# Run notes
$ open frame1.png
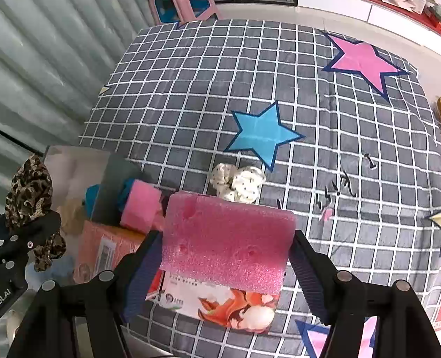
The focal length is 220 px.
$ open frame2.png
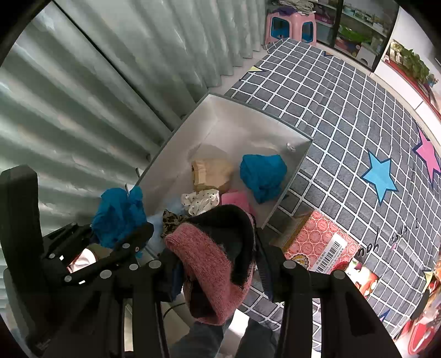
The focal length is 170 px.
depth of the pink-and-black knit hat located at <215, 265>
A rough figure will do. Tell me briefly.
It's roughly 81 mm from the lens.
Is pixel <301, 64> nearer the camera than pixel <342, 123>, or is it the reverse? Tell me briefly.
Closer: pixel <342, 123>
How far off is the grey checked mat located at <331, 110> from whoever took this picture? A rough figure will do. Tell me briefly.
Its depth is about 322 mm.
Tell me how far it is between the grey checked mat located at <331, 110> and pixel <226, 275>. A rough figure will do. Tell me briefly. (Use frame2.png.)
It's about 427 mm.
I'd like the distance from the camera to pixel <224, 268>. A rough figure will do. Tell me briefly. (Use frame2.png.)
It's about 82 mm away.
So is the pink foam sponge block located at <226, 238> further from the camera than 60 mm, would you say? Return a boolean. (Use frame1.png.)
True
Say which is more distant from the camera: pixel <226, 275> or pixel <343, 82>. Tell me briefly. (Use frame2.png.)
Pixel <343, 82>, I'd say.
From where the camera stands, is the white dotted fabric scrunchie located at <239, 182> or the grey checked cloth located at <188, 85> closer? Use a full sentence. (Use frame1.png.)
The white dotted fabric scrunchie is closer to the camera.
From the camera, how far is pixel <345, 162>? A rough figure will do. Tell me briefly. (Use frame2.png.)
Looks like 295 mm.
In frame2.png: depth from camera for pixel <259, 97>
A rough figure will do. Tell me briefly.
Depth: 362 mm.
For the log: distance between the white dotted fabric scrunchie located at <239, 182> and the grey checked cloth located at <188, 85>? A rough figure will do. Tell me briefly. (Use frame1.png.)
It's about 256 mm.
